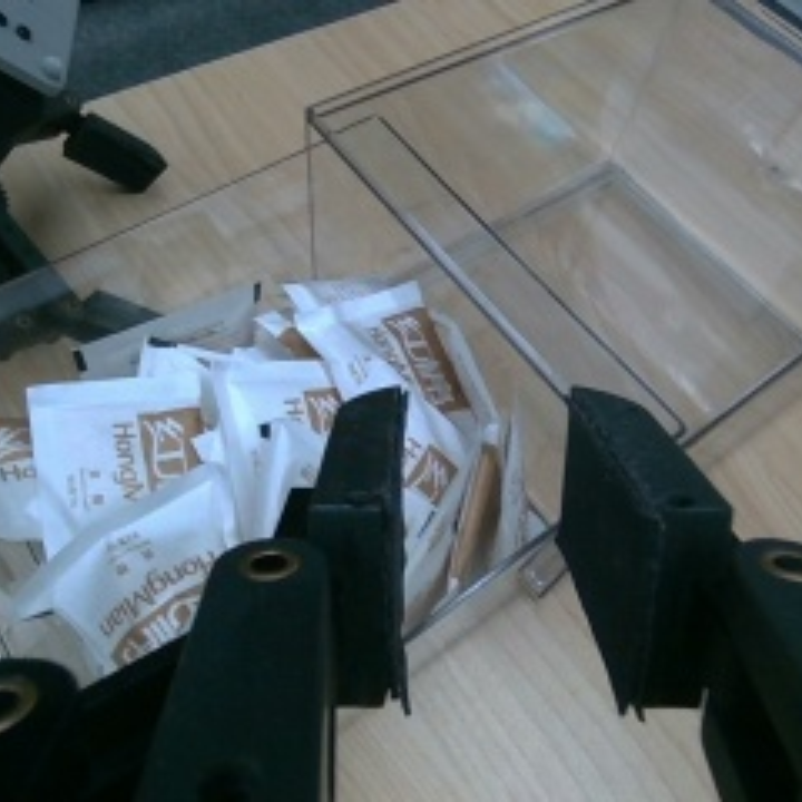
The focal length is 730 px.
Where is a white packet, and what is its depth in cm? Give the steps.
Pixel: (115, 426)
Edge pixels: (37, 470), (193, 455)
Size in the image = √((193 − 37)² + (470 − 455)²) = 157 px
Real size ≈ 4.3 cm
Distance from the camera = focal length × real size / size in the image = 730 × 4.3 / 157 = 20.0 cm
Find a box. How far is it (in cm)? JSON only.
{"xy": [653, 198], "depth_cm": 38.3}
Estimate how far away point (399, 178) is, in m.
0.228
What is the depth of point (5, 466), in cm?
21.5
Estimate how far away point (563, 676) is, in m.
0.258
